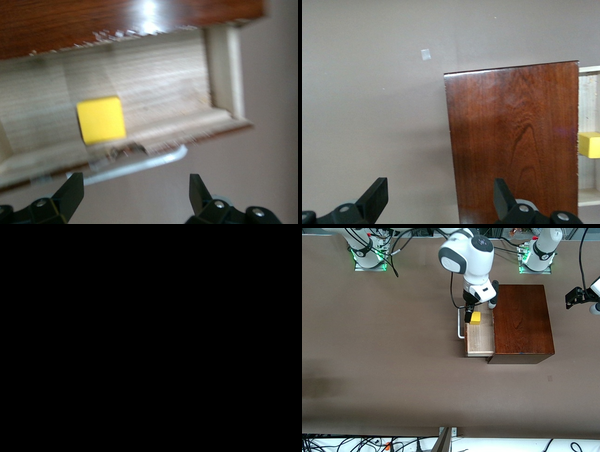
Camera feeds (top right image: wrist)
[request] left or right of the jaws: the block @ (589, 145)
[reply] right
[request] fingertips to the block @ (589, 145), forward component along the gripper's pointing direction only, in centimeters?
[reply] approx. 25.6 centimeters
